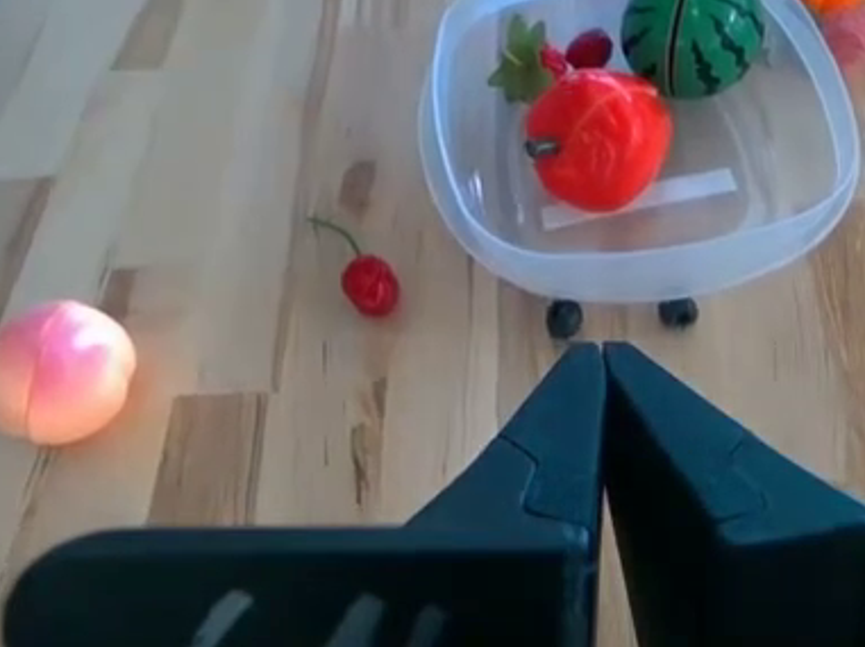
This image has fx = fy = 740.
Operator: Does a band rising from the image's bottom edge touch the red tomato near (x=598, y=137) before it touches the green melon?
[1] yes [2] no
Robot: 1
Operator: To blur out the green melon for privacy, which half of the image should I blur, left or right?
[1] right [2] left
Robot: 1
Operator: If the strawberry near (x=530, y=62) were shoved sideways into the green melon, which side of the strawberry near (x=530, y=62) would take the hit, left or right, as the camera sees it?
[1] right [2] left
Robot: 1
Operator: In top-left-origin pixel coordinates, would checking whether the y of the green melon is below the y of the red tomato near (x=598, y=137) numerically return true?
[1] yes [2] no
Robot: 1
